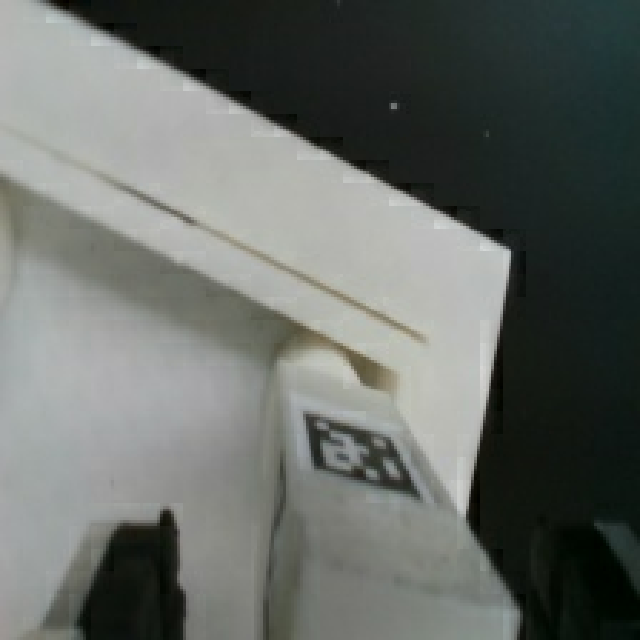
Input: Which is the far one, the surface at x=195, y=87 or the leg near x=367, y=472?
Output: the surface at x=195, y=87
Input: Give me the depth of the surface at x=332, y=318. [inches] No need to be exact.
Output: 5 in
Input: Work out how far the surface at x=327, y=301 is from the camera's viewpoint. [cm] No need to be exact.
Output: 12 cm
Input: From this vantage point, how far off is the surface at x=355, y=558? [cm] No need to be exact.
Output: 6 cm
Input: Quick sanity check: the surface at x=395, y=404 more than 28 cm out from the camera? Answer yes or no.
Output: no
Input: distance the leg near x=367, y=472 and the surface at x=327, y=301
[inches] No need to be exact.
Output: 2 in
